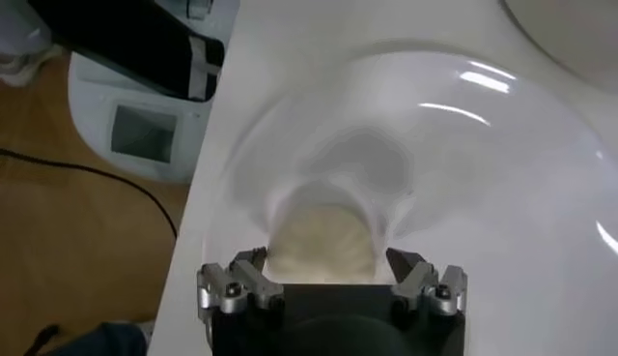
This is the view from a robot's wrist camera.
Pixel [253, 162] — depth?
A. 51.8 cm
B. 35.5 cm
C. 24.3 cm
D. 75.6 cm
C.
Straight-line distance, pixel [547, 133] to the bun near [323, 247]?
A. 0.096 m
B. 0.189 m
B.
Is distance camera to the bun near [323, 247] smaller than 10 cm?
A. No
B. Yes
A.
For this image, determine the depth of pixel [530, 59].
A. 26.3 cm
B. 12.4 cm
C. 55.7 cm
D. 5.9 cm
A.
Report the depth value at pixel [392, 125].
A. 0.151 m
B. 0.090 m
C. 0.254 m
C.
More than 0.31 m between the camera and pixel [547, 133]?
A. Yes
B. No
B.
